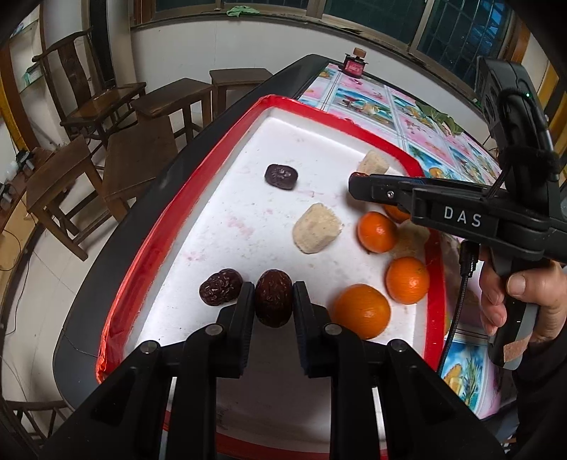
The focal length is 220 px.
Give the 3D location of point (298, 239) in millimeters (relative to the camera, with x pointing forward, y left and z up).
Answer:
(150, -18, -5)

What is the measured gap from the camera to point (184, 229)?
142mm

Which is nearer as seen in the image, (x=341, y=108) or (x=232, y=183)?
(x=232, y=183)

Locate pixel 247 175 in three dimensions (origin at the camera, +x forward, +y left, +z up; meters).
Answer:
(0.184, 0.022, 0.049)

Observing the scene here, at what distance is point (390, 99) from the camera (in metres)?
0.423

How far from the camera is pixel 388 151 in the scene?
0.742ft

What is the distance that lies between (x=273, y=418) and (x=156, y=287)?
10.9 cm

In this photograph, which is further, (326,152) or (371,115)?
(371,115)

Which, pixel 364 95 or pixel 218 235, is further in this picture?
pixel 364 95

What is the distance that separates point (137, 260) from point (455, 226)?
0.159m

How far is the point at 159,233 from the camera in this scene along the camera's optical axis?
115 mm

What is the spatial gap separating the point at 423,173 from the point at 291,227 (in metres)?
0.185

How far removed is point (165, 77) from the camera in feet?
4.124

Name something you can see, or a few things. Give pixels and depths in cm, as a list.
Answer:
- red-rimmed white tray [227, 142]: 16.7 cm
- loose date [220, 287]: 12.1 cm
- dark brown date [274, 297]: 11.1 cm

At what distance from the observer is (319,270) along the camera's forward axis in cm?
14.9

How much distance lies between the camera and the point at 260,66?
3.664 feet

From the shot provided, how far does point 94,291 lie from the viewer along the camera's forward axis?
0.392 feet

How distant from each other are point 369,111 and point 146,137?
0.698 meters
